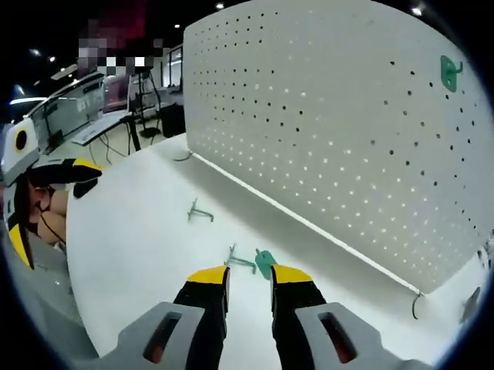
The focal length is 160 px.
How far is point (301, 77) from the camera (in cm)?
16.4
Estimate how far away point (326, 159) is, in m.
0.20
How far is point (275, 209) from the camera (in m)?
0.30
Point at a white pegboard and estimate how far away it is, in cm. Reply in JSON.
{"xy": [331, 139], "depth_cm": 18.2}
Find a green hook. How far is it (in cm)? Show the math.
Pixel: (265, 262)
Endpoints: (257, 268), (273, 257)
Size in the image = √((273 − 257)² + (268 − 257)²) = 19 px
Actual size ≈ 2.6 cm
Depth = focal length × actual size ÷ size in the image = 160 × 2.6 ÷ 19 = 21.9 cm
